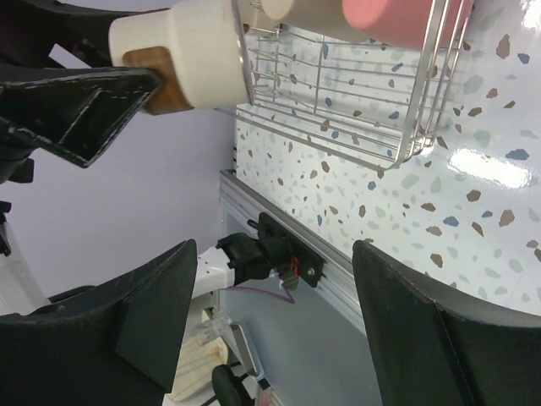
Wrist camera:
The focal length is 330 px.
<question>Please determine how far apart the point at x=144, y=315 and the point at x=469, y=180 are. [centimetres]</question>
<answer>approx. 37.9 centimetres</answer>
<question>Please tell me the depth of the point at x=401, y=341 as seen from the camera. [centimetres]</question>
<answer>approx. 9.1 centimetres</answer>
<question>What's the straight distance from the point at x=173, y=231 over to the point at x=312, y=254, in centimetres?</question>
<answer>approx. 41.0 centimetres</answer>
